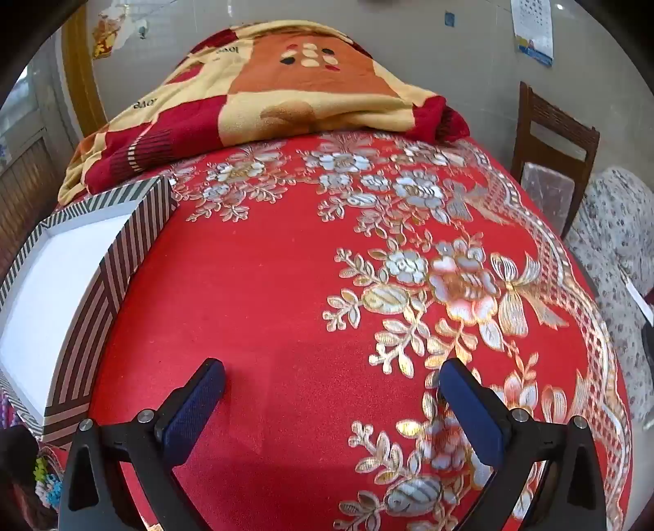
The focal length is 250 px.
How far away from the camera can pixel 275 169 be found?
22.7 centimetres

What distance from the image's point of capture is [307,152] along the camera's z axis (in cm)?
24.7

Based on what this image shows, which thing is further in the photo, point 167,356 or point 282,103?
point 282,103

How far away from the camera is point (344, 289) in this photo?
14.1 centimetres

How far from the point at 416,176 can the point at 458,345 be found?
6.81 inches

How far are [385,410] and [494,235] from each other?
0.532ft

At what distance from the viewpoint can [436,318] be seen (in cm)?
12.9

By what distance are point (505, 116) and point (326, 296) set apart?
88.8 cm

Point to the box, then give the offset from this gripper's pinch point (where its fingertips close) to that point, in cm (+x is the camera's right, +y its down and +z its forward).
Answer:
(134, 223), offset (-14.6, -8.6, 1.3)

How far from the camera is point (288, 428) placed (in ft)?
0.323

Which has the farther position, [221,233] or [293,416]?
[221,233]

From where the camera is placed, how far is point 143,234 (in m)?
0.155

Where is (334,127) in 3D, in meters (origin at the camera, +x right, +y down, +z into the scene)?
(0.007, -0.210, 0.279)

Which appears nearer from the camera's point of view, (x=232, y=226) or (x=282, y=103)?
(x=232, y=226)

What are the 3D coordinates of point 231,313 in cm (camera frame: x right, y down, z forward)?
(-5.5, 1.3, 13.3)

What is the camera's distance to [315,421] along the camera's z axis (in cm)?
10.0

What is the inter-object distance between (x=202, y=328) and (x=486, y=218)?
0.759 ft

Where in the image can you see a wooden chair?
(552, 151)

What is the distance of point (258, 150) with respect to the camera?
0.854 feet
